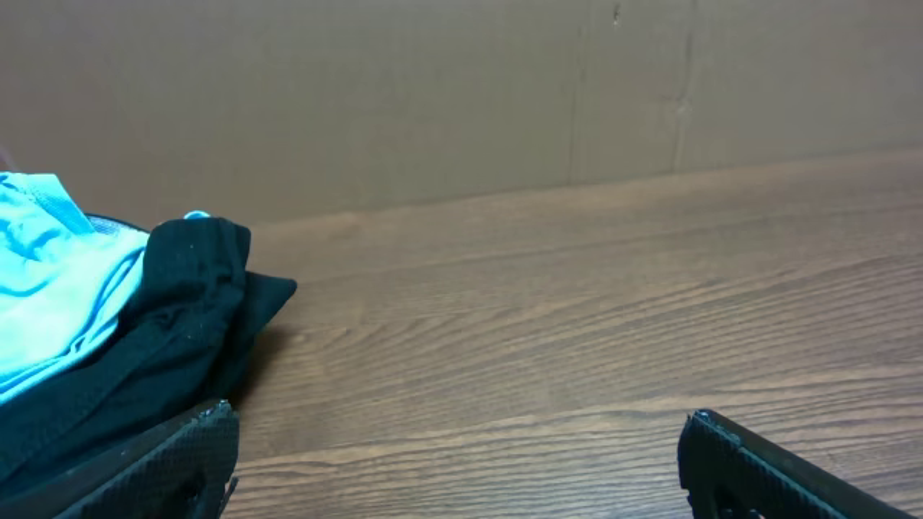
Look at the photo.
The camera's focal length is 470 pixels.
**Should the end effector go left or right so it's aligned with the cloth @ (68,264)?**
Left

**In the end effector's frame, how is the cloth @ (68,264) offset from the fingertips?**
Left by 24.6 centimeters; down by 5.7 centimeters; forward by 18.7 centimeters

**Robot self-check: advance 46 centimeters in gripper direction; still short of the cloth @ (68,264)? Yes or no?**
No

